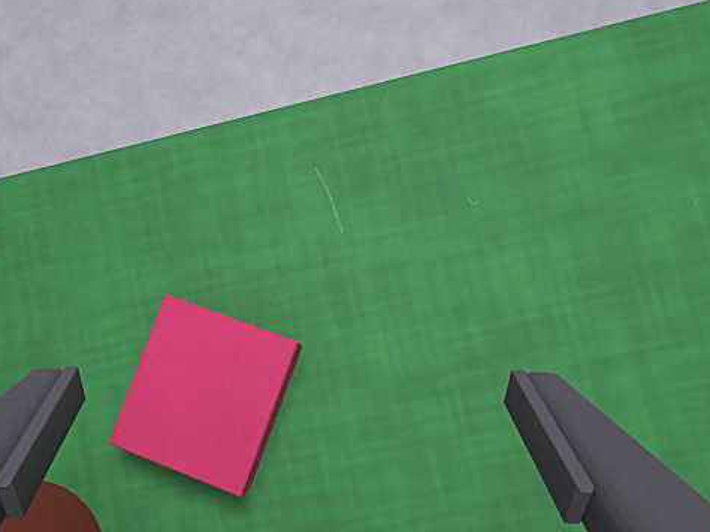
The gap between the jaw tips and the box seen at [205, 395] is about 17.1cm.
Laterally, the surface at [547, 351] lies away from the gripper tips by 11.8cm to the right.
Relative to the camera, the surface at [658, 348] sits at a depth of 26.0cm.
